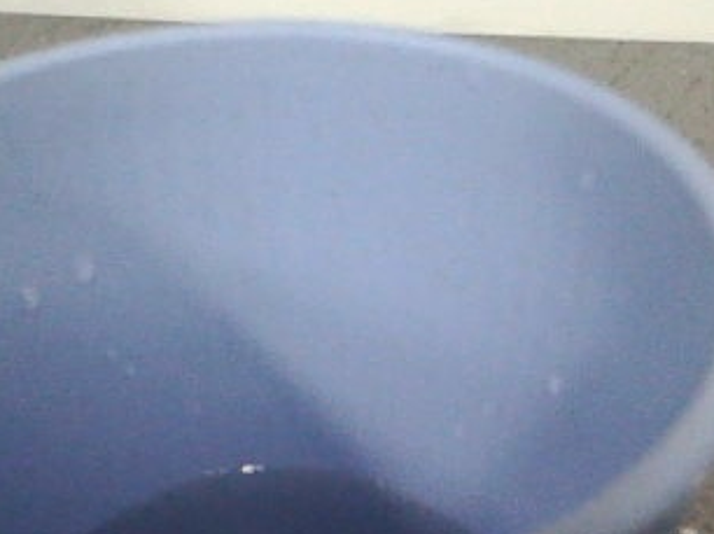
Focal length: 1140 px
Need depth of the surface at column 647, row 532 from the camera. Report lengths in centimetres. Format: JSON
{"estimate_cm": 7.3}
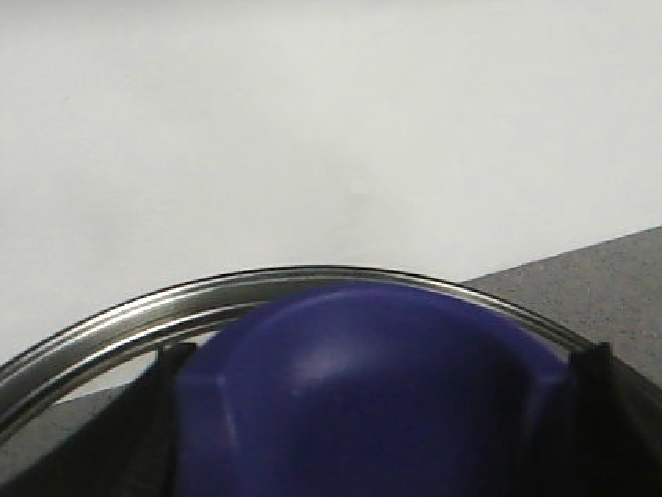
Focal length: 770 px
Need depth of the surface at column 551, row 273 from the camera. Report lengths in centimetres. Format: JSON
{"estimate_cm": 58.2}
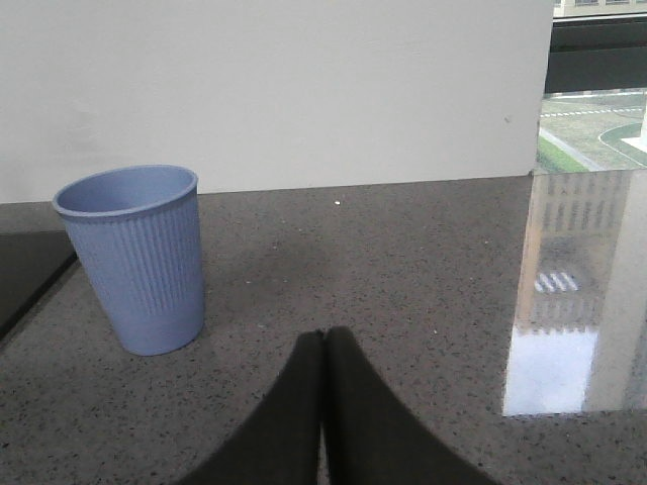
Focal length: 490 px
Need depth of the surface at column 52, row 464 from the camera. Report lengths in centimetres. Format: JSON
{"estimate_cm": 25.1}
